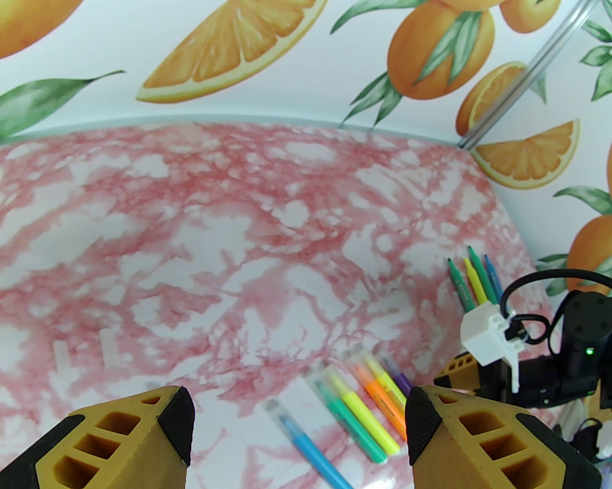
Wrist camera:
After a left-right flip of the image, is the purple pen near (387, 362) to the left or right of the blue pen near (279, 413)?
Left
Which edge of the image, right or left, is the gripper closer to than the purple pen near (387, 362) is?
Left
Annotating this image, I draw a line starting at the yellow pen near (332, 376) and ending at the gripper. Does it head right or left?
Left
